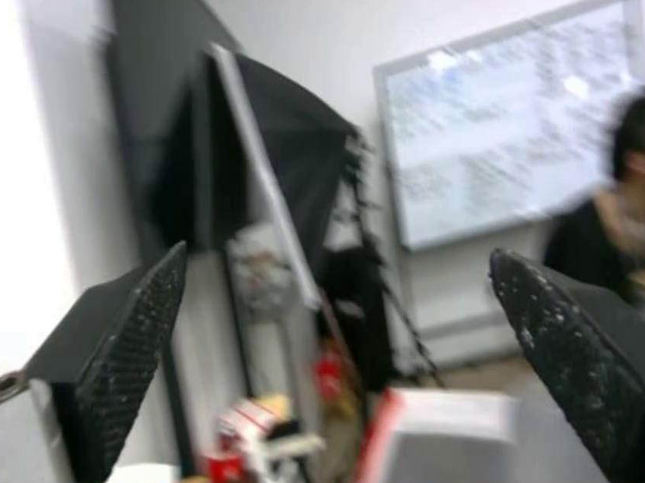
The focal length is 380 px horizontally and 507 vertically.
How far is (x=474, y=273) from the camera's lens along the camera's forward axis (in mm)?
2666

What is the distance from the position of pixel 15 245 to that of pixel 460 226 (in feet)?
7.490

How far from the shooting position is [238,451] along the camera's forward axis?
1.152 m

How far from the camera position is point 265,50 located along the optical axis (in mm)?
2552

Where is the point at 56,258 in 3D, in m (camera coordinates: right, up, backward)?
(-0.556, -0.027, -0.749)

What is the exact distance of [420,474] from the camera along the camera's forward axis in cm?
36.9

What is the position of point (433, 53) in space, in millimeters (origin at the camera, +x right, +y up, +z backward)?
(692, 882, -2356)

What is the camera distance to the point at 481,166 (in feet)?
7.837

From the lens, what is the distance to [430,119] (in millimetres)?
2382

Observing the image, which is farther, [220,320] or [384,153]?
[384,153]

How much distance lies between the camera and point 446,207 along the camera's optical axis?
2428 millimetres

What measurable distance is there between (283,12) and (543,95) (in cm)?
170.6

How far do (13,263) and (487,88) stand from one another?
243.7 centimetres

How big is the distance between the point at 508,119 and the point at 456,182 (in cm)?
42.1

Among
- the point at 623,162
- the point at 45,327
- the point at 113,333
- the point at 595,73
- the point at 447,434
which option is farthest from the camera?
the point at 595,73

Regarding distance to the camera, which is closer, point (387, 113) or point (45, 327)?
point (45, 327)

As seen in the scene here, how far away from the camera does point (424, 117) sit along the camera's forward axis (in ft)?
7.818

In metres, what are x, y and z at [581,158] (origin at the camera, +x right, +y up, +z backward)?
(1.594, 0.386, -2.363)

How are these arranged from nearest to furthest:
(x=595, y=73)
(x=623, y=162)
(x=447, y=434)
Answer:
(x=447, y=434)
(x=623, y=162)
(x=595, y=73)

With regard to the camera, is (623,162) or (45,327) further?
(623,162)

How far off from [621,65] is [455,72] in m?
0.976

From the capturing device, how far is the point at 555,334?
0.095 meters

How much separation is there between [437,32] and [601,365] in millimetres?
2698
